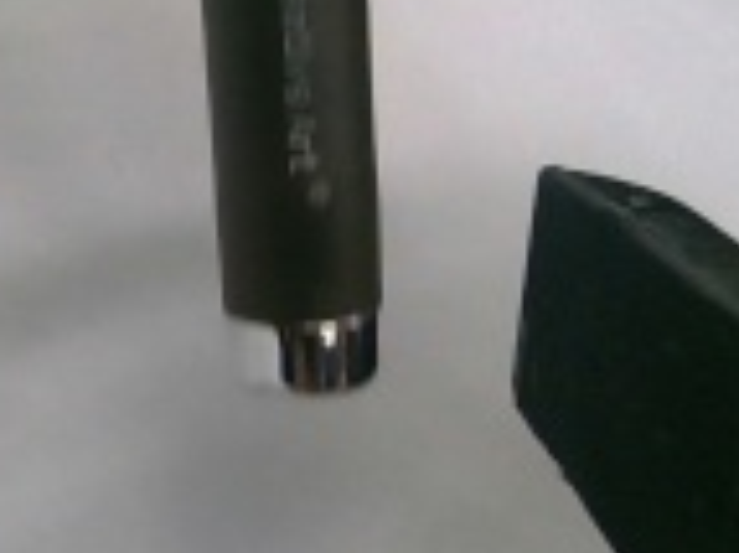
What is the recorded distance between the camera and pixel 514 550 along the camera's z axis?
237 millimetres

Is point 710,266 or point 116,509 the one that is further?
point 116,509

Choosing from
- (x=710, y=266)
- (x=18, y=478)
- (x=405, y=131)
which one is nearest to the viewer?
(x=710, y=266)

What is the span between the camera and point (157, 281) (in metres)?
0.215

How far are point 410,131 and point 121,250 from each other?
0.366 feet

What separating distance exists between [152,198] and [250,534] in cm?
7.2

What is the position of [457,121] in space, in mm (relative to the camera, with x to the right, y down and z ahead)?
(22, -43, 319)

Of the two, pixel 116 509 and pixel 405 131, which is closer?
pixel 116 509

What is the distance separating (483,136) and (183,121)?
0.340 feet

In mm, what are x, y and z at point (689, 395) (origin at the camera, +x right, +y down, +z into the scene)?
(24, 9, 95)

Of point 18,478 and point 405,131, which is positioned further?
point 405,131

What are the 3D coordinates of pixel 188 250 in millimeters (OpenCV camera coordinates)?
(-37, -5, 225)

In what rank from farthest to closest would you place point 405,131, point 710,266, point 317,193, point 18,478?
1. point 405,131
2. point 18,478
3. point 317,193
4. point 710,266

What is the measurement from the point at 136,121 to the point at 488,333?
3.77 inches

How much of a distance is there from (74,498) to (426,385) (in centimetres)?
9.3

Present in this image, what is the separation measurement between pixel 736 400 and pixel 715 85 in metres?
0.369

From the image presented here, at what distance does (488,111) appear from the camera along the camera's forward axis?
333mm

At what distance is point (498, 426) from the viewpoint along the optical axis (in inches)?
10.06

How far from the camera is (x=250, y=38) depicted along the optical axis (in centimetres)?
11.7

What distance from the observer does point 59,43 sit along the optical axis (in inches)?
9.28

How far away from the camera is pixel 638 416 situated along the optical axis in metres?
0.101

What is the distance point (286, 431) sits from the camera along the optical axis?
21.5cm

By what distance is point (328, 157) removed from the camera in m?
0.120
